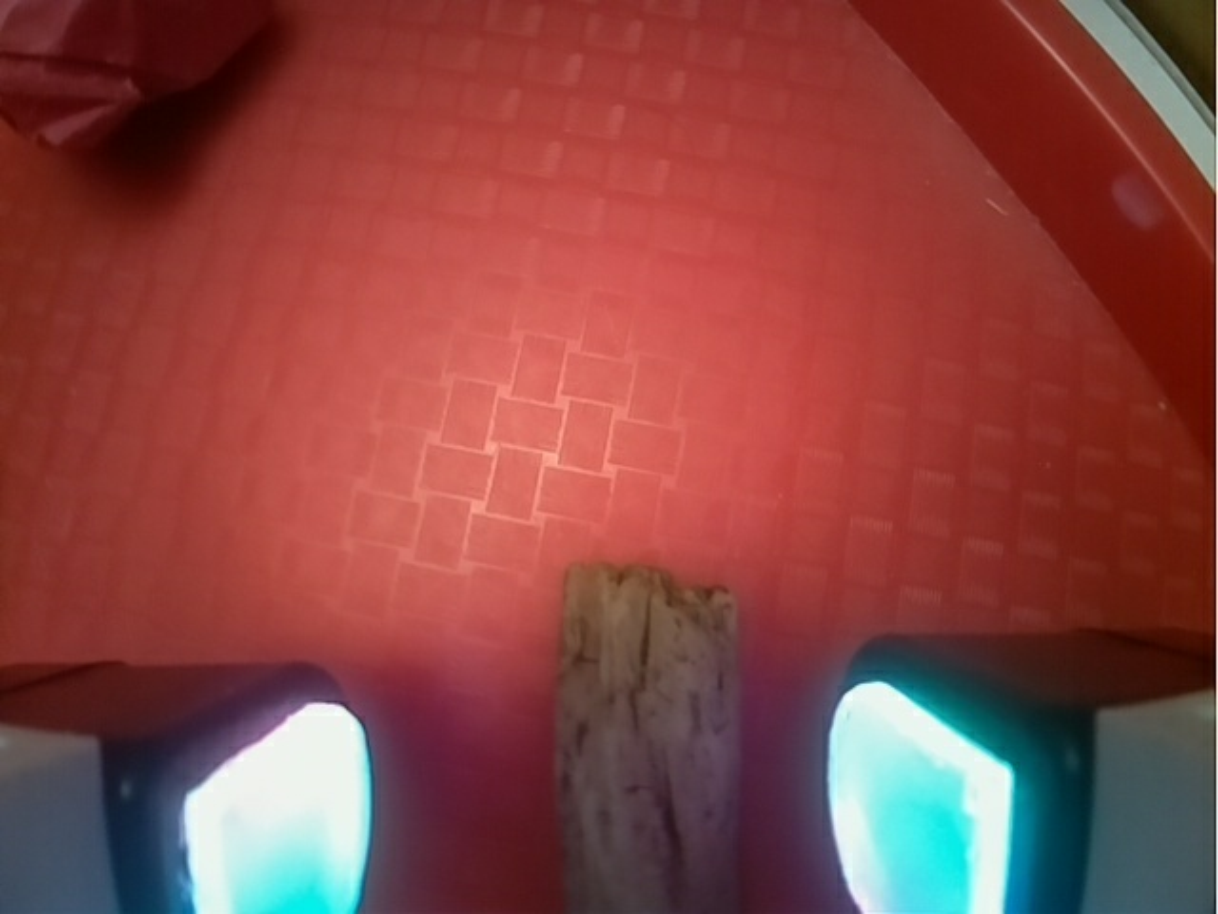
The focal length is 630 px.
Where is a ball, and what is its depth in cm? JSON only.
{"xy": [115, 65], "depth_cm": 7.6}
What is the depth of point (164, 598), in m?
0.088
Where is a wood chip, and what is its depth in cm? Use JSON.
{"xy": [646, 732], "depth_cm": 7.6}
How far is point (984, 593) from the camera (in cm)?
9.0
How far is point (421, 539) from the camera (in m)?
0.090
